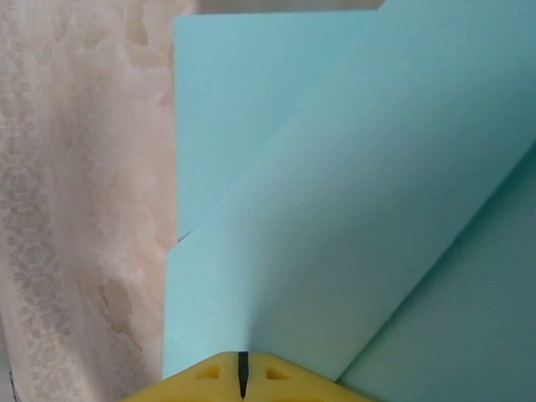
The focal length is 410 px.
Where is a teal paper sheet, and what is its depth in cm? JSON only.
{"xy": [415, 124], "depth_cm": 5.7}
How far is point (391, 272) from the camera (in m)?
0.064
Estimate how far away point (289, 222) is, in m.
0.079
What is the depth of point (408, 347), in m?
0.064
